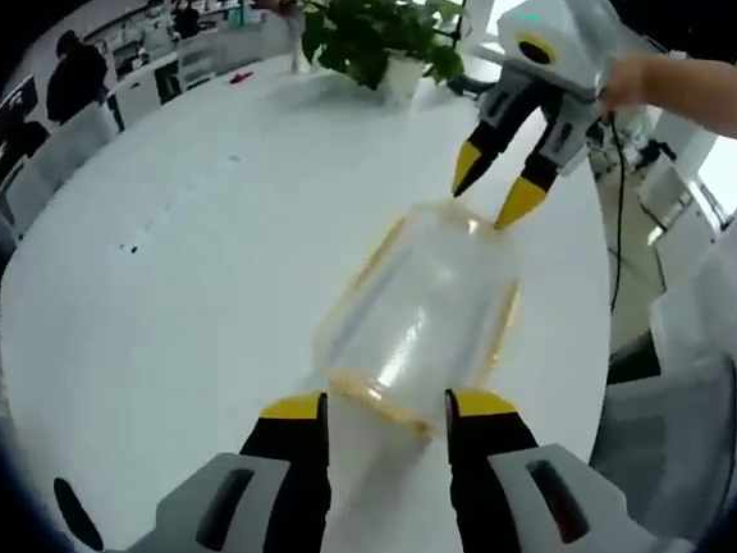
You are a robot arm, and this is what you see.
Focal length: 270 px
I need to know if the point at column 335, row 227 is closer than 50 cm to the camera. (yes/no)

Yes.

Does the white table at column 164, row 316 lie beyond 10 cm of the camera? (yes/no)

Yes.

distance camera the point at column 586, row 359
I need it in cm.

About 22.6 cm.

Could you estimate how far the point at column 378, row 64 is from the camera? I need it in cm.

About 42.5 cm.

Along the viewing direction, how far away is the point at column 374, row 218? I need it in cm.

About 31.0 cm.

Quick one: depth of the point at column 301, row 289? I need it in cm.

About 25.4 cm.

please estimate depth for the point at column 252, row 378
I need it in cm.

About 20.5 cm.

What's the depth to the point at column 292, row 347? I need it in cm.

About 22.4 cm.

